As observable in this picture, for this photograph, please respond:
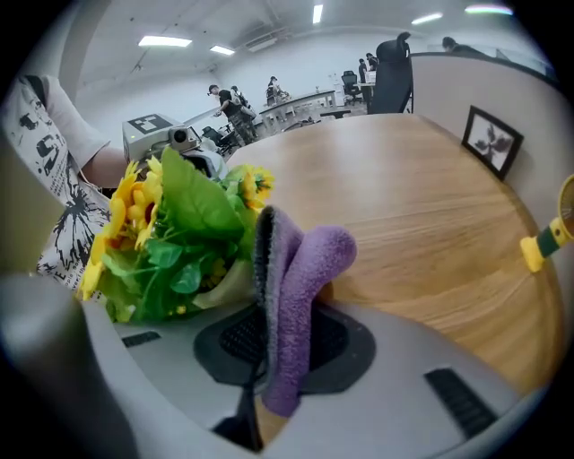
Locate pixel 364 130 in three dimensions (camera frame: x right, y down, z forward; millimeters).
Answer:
(221, -274, 306)

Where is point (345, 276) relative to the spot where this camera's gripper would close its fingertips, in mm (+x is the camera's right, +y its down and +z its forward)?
(68, -1, 23)

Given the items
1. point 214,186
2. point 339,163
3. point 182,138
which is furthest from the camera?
point 339,163

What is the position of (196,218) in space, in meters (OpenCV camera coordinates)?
(-0.063, -0.006, 0.085)

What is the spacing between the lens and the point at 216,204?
0.284 ft

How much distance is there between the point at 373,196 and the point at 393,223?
5.1 centimetres

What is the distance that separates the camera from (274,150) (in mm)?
396

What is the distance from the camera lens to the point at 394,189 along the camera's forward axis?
167mm

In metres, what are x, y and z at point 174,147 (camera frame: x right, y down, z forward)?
(-0.154, -0.108, 0.137)

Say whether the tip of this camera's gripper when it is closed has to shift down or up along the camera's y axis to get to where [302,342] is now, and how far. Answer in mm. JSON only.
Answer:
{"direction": "down", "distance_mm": 24}

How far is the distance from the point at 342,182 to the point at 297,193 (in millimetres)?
79

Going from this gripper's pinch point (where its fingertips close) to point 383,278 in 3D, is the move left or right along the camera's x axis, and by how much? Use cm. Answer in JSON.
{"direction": "right", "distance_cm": 10.4}

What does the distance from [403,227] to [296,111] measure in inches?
191.17

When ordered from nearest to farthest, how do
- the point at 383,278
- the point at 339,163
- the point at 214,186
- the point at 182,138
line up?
the point at 214,186, the point at 383,278, the point at 182,138, the point at 339,163

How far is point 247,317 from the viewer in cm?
6.7

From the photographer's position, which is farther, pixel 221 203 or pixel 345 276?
pixel 345 276

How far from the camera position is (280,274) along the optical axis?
77 mm

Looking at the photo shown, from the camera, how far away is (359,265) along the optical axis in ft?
0.427

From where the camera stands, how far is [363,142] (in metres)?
0.266

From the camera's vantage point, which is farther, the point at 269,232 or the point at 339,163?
the point at 339,163

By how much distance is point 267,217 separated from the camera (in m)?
0.086

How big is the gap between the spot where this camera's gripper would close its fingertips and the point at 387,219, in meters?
0.153

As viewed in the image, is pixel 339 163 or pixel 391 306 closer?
pixel 391 306

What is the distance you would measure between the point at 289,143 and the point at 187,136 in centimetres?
31.5

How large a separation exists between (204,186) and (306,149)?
0.321 meters

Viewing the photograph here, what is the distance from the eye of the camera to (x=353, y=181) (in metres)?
0.203

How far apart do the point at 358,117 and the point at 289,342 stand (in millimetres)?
622
